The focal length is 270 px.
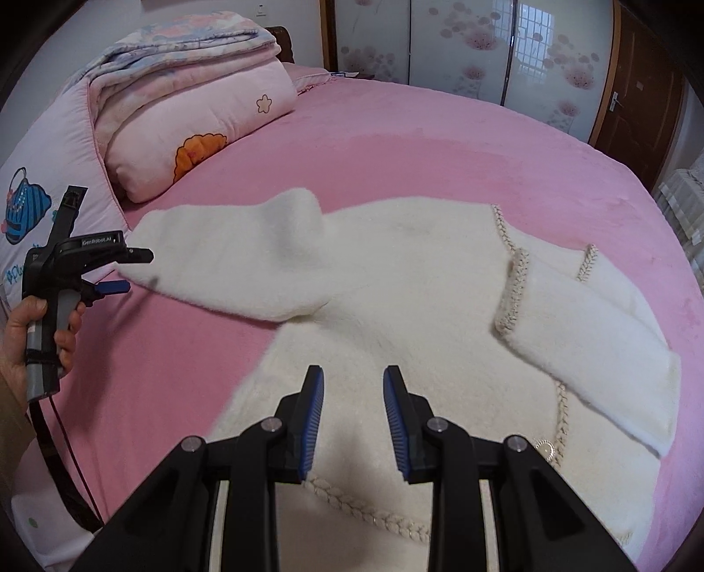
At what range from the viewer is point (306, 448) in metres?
0.073

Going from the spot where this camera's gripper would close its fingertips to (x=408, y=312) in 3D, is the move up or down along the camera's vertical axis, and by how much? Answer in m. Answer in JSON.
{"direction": "up", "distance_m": 0.027}

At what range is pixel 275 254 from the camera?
0.982 feet

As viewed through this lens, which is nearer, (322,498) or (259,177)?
(322,498)

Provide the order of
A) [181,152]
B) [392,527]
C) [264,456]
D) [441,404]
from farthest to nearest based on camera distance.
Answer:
[181,152], [441,404], [392,527], [264,456]

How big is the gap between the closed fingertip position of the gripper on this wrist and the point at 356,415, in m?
0.094

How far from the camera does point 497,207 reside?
0.352 meters

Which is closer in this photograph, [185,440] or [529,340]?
[185,440]

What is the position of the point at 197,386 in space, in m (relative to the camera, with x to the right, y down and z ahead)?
(-0.157, 0.085, 0.230)

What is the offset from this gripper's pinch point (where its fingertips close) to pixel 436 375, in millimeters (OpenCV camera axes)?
(72, 27, 91)

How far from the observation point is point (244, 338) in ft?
0.855

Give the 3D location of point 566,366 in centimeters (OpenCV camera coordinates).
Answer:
(22.6, 6.8, 21.2)

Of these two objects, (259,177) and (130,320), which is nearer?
(130,320)

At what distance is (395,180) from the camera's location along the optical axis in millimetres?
419

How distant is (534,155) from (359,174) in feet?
1.788

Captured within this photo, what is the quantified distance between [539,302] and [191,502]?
34.2 centimetres

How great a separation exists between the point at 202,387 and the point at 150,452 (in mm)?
100

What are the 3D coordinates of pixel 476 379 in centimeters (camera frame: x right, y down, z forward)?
(11.1, 6.8, 21.6)

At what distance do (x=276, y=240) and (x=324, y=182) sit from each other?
0.583ft

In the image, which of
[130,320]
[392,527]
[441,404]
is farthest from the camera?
[130,320]

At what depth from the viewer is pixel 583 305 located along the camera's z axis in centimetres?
25.3

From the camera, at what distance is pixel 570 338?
0.756 ft

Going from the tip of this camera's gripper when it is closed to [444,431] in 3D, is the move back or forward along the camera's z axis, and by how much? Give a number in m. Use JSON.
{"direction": "back", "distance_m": 0.056}

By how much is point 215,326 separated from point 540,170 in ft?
2.431

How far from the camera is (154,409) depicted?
0.212m

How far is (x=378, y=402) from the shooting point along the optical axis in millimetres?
212

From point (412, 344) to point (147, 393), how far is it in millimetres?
289
